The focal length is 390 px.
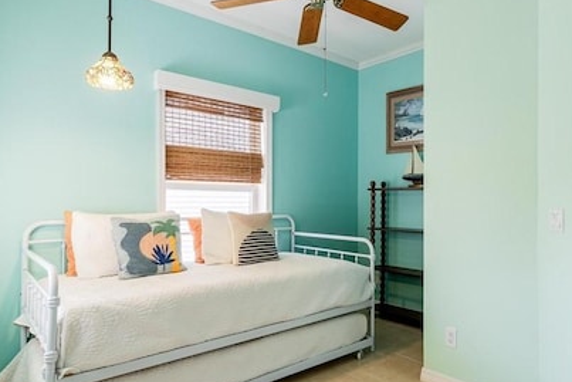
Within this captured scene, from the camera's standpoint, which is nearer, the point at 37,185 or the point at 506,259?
the point at 506,259

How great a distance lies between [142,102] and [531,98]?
8.01 ft

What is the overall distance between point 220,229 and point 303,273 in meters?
0.73

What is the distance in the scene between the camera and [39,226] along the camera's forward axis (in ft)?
7.98

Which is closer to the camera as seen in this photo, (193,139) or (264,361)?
(264,361)

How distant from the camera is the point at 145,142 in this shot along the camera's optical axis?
9.36 ft

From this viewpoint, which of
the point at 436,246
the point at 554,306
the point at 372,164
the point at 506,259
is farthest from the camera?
the point at 372,164

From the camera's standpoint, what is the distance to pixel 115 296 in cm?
180

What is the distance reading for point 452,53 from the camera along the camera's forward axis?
87.2 inches

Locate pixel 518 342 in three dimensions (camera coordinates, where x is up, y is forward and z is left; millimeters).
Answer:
(-789, 1848, -1212)

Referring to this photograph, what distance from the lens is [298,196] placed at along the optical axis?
12.1 feet

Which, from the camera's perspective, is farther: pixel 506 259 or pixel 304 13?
pixel 304 13

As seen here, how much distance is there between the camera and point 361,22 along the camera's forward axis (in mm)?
3233

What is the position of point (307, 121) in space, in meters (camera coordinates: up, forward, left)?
(0.67, 3.78, -0.23)

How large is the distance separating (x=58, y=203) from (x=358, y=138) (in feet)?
9.22

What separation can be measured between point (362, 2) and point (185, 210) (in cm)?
193

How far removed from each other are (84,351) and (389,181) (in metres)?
3.02

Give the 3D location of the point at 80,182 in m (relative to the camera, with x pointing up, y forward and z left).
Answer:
(0.05, 2.60, 1.27)

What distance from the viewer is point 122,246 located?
7.51 feet

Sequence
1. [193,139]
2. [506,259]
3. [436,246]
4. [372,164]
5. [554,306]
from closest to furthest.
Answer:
[554,306]
[506,259]
[436,246]
[193,139]
[372,164]

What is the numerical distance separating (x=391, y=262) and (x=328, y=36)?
2256 mm

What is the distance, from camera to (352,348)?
2.62 m

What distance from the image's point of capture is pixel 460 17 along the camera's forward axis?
2.17 meters
